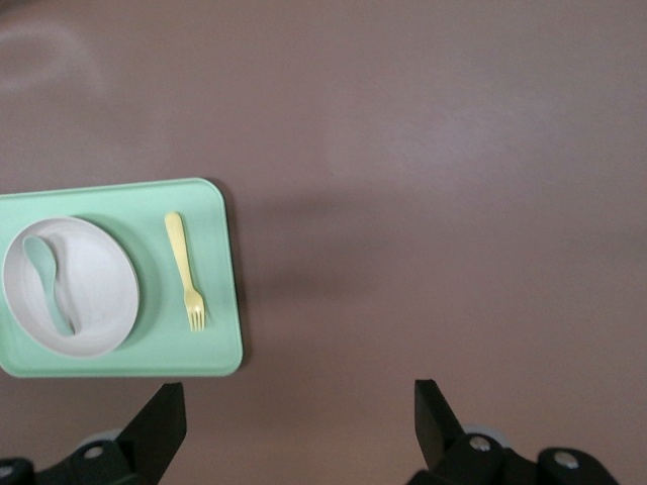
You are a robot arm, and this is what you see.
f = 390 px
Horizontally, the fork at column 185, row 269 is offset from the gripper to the left.
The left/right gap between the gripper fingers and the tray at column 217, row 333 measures 13.2 cm to the left.
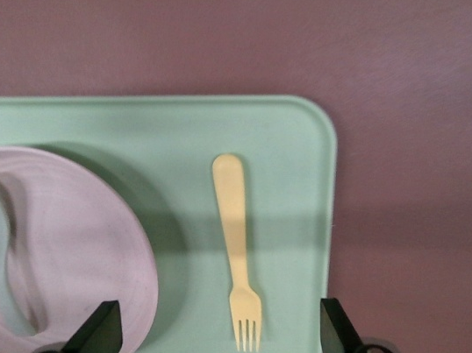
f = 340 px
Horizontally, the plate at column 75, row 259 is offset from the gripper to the left.
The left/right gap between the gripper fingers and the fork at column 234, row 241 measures 0.5 cm to the right.
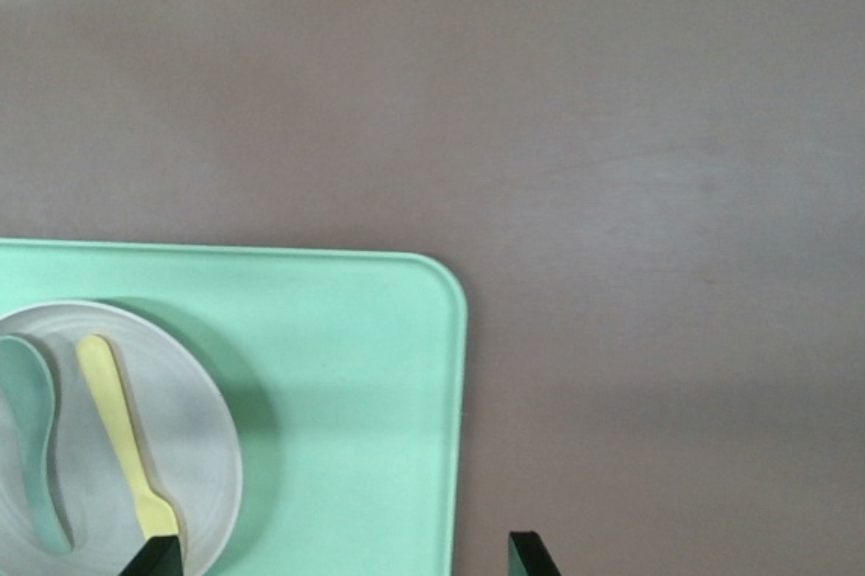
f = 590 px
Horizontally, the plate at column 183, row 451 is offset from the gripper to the left.
